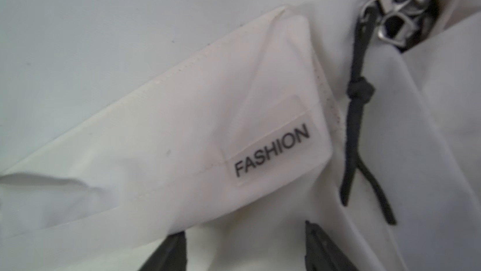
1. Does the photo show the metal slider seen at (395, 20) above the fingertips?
yes
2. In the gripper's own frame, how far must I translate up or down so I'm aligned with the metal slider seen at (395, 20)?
up: 9 cm
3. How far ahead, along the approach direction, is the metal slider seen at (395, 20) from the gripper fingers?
3 cm
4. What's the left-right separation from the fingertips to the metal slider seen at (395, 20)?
right: 7 cm
